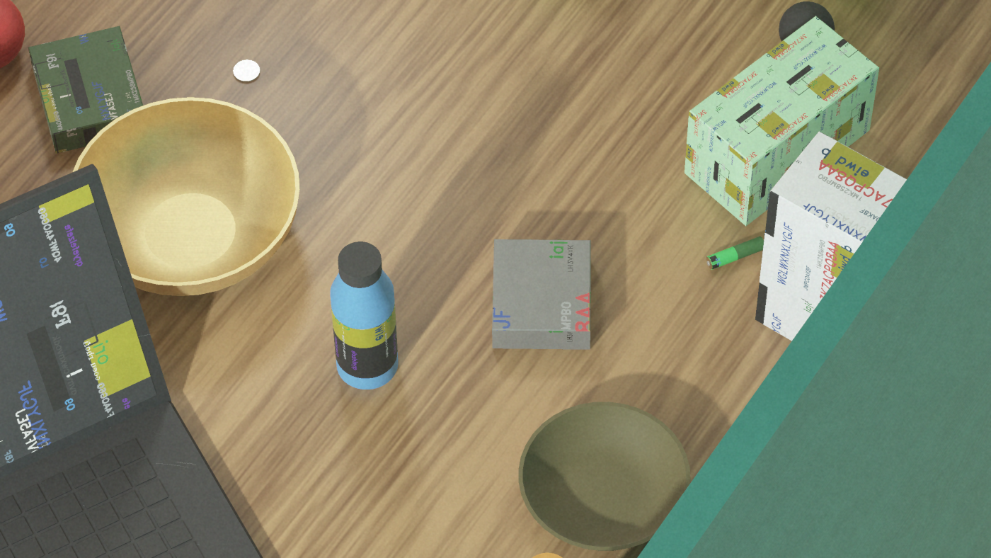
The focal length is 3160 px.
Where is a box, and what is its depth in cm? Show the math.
Pixel: (778, 116)
Endpoints: (697, 184), (863, 55)
Apparent span = sqrt((863 - 697)^2 + (184 - 55)^2) = 210 px
True span ≈ 15.5 cm
Depth = focal length * true span / apparent span = 3160 * 15.5 / 210 = 233.2 cm
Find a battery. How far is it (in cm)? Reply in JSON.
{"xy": [735, 253], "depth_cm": 232.1}
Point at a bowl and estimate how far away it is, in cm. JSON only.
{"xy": [195, 192], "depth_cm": 236.1}
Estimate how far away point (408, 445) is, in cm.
224.3
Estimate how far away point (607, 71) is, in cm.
242.7
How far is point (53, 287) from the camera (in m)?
2.158
